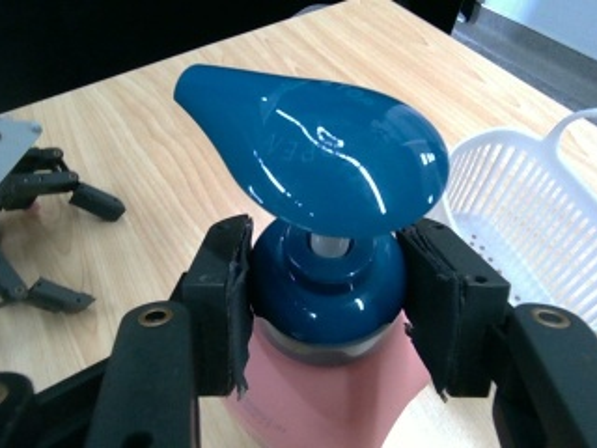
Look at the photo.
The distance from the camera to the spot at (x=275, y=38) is 20 inches.
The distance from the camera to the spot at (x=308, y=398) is 4 inches.
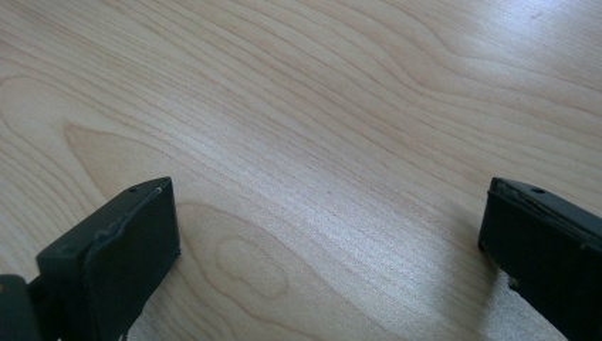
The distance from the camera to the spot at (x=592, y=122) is 5 inches.
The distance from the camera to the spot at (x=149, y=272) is 3 inches.
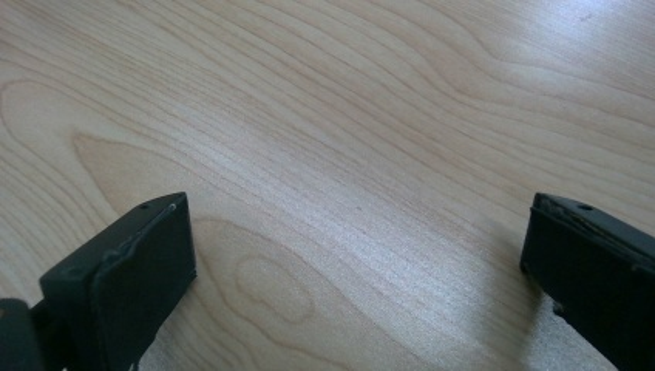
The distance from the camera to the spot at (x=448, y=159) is 4 inches.
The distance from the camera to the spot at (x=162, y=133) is 5 inches.
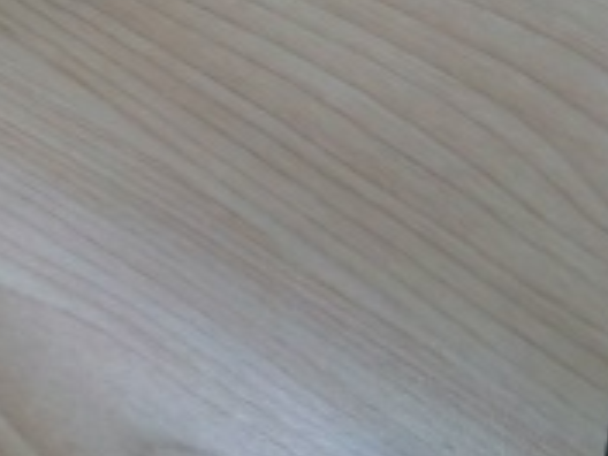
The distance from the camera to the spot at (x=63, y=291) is 5 inches.
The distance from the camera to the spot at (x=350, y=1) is 7 inches.
